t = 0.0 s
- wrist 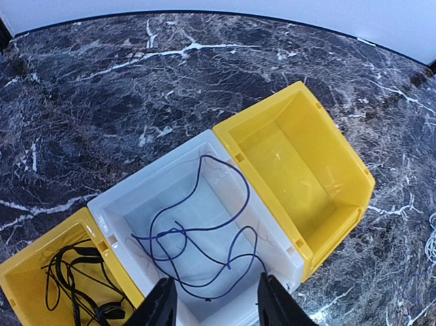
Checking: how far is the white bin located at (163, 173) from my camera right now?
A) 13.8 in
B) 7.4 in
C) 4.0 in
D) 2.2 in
B
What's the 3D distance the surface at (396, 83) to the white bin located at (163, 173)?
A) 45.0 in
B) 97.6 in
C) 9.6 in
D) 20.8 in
D
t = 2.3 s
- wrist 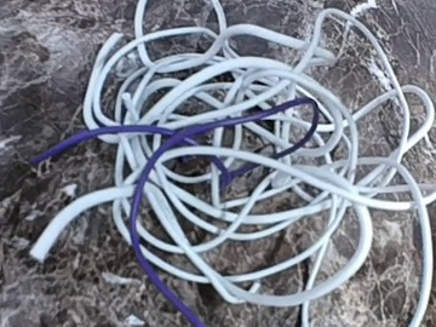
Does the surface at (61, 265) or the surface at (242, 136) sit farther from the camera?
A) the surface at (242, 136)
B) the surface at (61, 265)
A
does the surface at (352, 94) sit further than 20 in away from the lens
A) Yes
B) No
B
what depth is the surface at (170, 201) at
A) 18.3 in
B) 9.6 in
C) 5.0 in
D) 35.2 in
C
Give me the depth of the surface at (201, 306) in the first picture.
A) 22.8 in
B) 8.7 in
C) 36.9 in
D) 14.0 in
B
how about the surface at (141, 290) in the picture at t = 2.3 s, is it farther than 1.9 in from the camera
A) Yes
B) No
A
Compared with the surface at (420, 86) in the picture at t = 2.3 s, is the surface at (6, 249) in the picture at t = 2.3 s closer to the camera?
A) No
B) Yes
B
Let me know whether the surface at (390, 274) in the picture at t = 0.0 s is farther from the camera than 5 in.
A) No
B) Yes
B
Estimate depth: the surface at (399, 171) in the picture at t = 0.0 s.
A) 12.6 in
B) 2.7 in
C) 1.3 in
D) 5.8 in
A
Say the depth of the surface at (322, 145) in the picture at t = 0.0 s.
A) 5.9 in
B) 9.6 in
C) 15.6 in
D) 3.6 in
B
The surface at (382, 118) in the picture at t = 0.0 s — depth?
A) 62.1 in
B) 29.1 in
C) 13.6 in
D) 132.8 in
C
